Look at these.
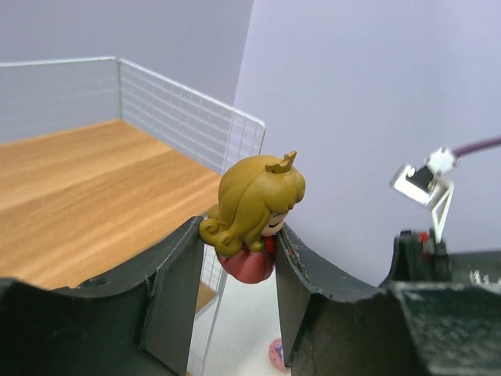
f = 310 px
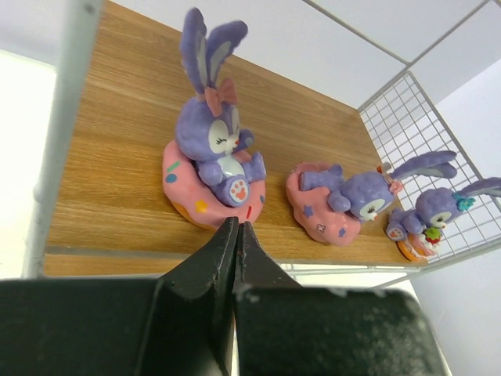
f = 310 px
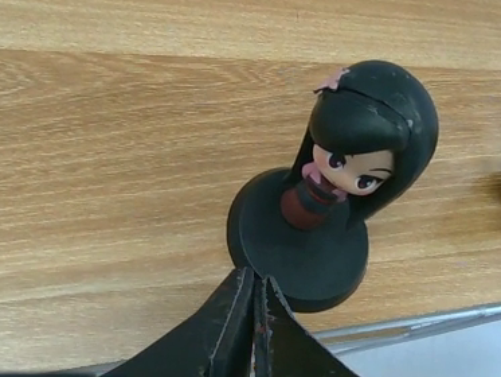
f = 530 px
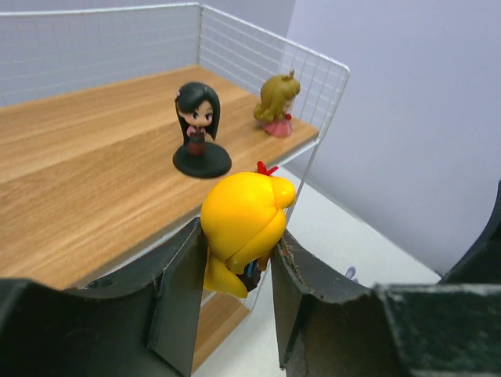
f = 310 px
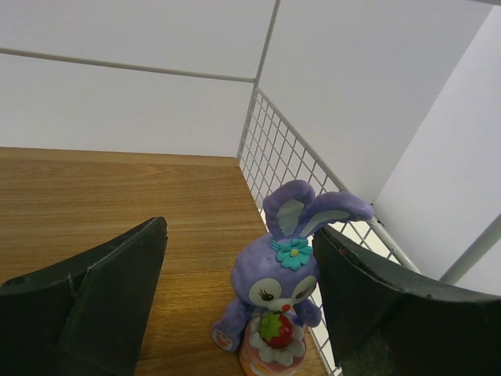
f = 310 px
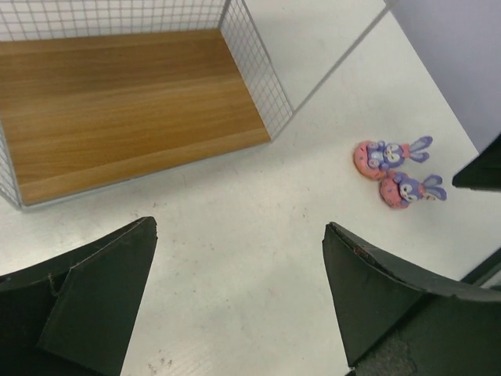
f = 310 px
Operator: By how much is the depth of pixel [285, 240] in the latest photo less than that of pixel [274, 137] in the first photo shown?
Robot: 46.1 cm
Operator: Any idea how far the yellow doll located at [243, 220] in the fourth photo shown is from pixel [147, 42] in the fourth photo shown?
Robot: 29.0 cm
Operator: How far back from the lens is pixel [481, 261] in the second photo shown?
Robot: 64.1 cm
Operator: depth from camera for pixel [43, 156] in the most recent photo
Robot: 30.7 cm
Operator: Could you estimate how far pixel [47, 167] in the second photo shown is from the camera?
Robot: 6.0 cm
